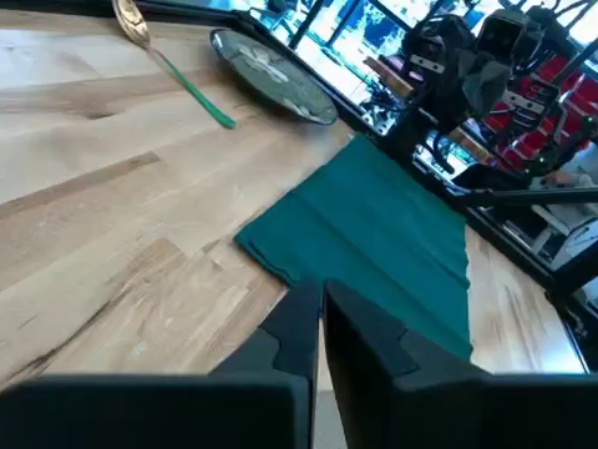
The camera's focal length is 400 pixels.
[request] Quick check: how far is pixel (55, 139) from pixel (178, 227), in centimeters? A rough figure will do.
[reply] 10
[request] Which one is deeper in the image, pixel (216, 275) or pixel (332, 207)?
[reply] pixel (332, 207)
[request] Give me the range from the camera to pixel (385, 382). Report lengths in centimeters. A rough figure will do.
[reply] 6
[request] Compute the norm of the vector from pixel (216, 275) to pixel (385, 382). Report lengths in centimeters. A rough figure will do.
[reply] 22
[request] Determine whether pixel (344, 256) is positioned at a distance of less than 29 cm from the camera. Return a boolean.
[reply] false
